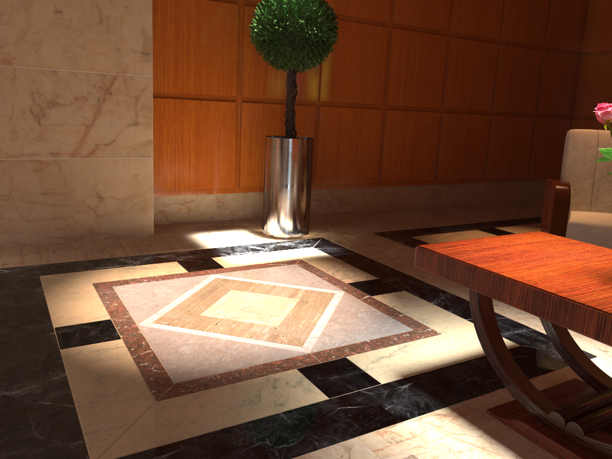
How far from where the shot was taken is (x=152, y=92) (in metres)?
3.90

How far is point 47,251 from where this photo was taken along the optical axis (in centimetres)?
354

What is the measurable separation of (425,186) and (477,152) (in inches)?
32.7

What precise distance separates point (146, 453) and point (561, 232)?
308 cm

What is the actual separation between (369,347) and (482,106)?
14.8 ft

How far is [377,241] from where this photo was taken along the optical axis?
423 cm

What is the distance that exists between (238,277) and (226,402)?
4.52 feet

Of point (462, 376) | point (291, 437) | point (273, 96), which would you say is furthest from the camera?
point (273, 96)

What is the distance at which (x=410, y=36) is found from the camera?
212 inches

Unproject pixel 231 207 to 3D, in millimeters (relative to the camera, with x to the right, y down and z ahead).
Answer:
(-671, -11, 4777)

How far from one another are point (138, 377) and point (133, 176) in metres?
2.24

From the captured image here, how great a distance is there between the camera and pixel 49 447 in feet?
5.12

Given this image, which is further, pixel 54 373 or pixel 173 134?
pixel 173 134

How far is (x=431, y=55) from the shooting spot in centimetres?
558

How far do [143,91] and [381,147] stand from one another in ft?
8.42

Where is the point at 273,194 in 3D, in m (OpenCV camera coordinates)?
(-0.26, -0.11, 4.19)

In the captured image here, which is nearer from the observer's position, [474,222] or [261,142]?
[261,142]

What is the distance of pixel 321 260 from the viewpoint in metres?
3.64

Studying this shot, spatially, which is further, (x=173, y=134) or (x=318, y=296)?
(x=173, y=134)

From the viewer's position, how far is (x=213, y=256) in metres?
3.61

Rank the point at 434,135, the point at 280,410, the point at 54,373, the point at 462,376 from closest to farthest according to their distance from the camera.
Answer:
1. the point at 280,410
2. the point at 54,373
3. the point at 462,376
4. the point at 434,135

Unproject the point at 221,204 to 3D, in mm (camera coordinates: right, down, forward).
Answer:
(-754, -32, 4721)

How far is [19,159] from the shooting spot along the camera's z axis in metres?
3.54
